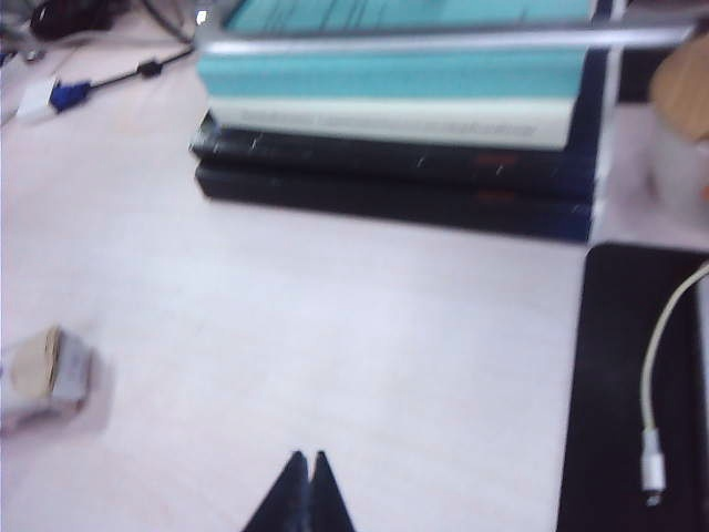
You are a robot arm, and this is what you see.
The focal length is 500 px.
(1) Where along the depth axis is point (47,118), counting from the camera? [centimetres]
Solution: 56.8 centimetres
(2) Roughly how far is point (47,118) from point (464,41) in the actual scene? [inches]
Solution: 19.4 inches
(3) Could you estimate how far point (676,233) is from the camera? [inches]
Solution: 12.1 inches
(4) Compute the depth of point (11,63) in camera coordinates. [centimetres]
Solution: 66.1 centimetres
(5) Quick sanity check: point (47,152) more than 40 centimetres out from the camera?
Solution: Yes
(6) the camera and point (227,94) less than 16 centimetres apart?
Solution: No
